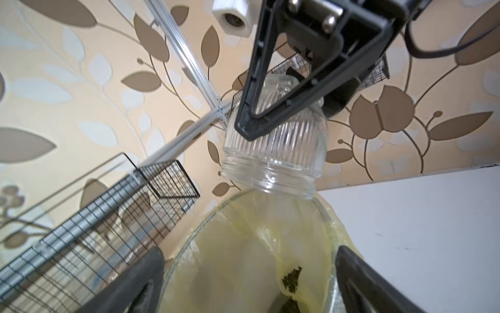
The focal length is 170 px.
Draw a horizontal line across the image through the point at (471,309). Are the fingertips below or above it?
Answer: above
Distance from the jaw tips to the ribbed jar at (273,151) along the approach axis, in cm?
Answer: about 5 centimeters
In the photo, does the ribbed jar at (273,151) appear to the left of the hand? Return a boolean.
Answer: false
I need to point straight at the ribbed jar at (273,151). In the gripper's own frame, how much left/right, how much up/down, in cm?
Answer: right 2 centimeters, up 4 centimeters
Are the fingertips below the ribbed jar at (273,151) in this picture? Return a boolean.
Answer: true
